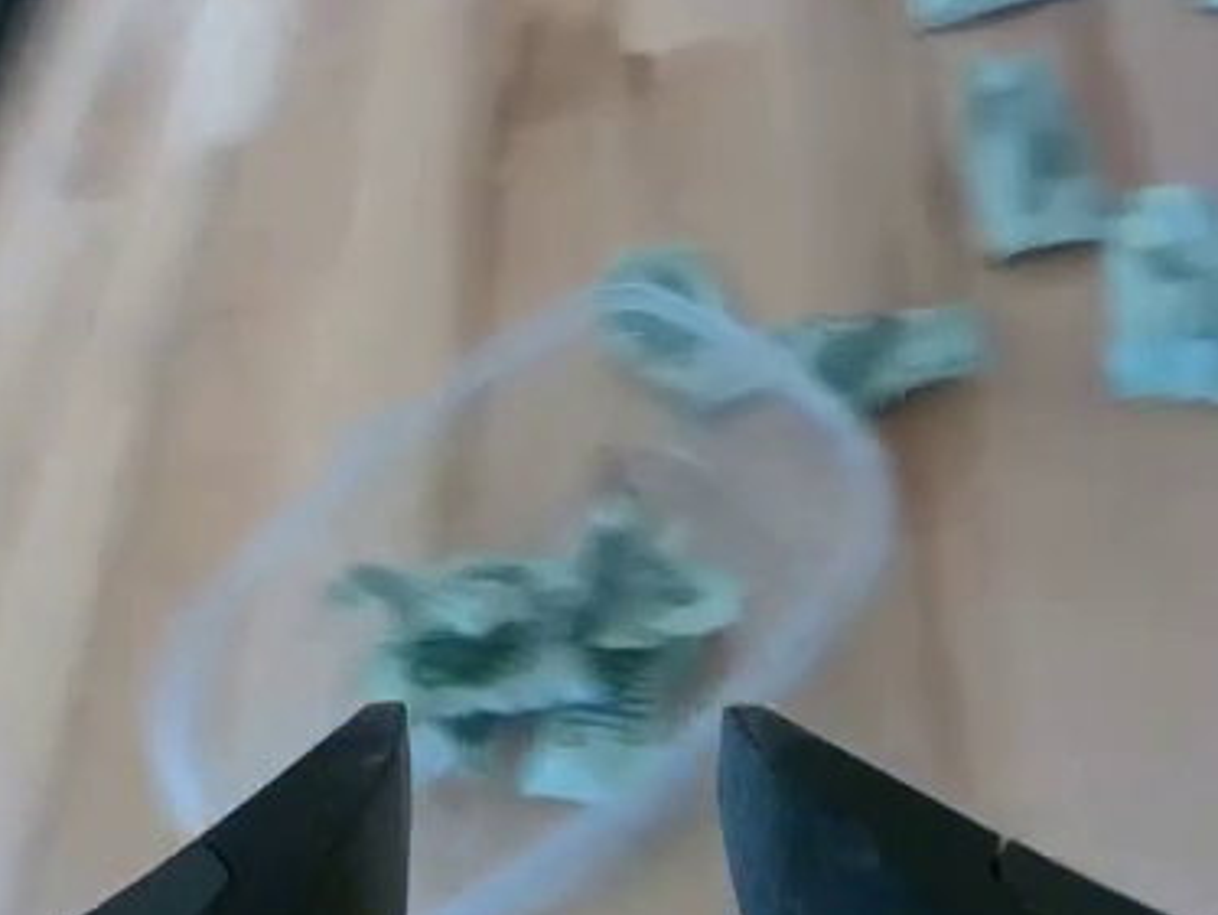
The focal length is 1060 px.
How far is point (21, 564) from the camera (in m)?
0.310
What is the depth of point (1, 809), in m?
0.272
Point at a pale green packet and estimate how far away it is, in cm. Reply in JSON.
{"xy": [1037, 200], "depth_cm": 24.9}
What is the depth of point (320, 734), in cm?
25.2
